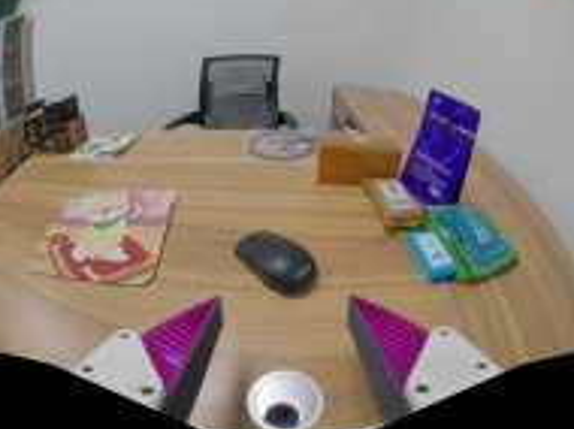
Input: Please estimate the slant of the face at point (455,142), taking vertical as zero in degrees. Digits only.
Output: 10
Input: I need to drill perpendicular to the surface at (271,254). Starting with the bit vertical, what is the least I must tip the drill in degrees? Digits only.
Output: 13
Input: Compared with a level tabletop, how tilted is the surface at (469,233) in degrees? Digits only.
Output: 5
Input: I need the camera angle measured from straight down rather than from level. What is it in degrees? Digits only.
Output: 51
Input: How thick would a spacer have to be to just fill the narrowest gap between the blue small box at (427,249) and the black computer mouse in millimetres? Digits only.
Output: 148
